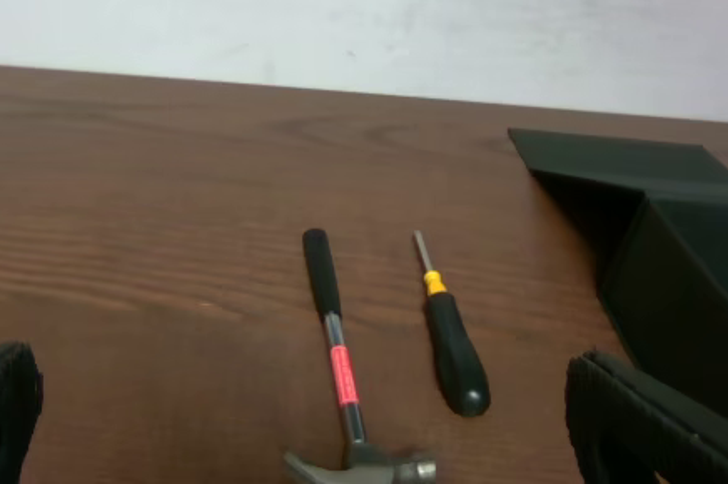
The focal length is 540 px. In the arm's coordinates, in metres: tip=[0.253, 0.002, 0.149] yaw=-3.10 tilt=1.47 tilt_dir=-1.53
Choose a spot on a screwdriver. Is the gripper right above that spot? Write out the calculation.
Screwdriver: pixel (460, 369)
Where the gripper would land: below the image
Offset right in the image ≈ 0.089 m
Offset up in the image ≈ 0.124 m
Image right, in the arm's axes = (cos(yaw), sin(yaw)) = (cos(-3.10), sin(-3.10)) = (-0.999, -0.042)
Image up, in the arm's axes = (-sin(yaw), cos(yaw)) = (0.042, -0.999)
Move = offset right * image right + offset up * image up = 0.089 * (-0.999, -0.042) + 0.124 * (0.042, -0.999) = (-0.084, -0.128) m
New position = tip + move = (0.253, 0.002) + (-0.084, -0.128) = (0.169, -0.126) m
Distance to move = sqrt((-0.084)^2 + (-0.128)^2) = 0.153 m
Lined up (within 0.02 m)? 0.153 >= 0.02, so no
